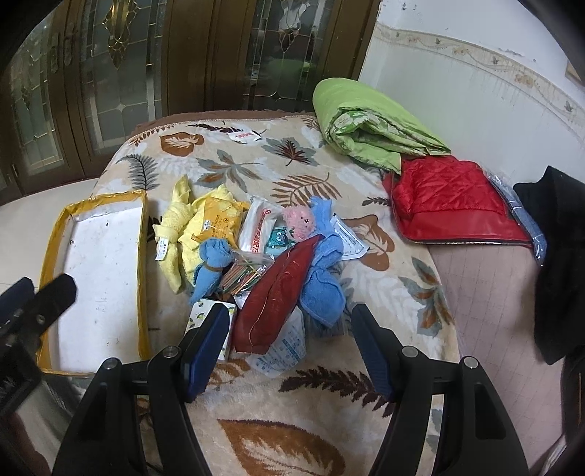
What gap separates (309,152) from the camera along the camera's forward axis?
558mm

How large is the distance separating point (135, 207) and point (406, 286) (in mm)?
498

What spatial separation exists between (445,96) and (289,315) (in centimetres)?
86.2

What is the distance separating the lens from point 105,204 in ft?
0.98

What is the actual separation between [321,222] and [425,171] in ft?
0.86

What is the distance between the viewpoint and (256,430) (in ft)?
0.63

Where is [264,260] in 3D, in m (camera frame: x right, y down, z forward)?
(-0.032, 0.015, 0.281)

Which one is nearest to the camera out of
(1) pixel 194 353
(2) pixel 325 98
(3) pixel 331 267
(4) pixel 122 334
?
(1) pixel 194 353

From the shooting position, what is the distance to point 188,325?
233mm

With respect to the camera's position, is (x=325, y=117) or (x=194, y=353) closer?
(x=194, y=353)

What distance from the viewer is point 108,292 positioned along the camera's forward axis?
24.1 centimetres

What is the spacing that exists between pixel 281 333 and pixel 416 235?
320 millimetres

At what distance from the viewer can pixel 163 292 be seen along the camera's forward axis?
0.877 ft

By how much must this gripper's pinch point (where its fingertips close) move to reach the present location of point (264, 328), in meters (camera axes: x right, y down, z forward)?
(-0.025, 0.040, 0.076)

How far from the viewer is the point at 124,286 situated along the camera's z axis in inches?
9.99

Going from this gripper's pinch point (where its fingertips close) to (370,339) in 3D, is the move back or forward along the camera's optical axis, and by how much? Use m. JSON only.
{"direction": "back", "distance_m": 0.040}

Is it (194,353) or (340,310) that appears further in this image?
(340,310)

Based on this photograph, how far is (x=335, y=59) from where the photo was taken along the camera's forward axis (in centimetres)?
82.0

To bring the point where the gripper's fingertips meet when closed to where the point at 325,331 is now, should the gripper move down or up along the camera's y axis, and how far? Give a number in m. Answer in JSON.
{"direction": "down", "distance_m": 0.066}

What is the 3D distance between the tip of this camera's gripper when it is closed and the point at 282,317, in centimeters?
9.5

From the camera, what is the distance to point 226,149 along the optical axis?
0.50 metres

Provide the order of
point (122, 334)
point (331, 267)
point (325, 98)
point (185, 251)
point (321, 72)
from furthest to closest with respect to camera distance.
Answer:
1. point (321, 72)
2. point (325, 98)
3. point (331, 267)
4. point (185, 251)
5. point (122, 334)

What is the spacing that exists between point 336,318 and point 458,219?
0.28 meters

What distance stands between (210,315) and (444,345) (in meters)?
0.36

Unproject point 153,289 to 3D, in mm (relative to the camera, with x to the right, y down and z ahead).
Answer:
(-187, 56, 266)

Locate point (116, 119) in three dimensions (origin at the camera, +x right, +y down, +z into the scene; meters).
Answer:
(-0.938, -0.698, 0.796)

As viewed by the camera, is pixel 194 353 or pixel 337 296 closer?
pixel 194 353
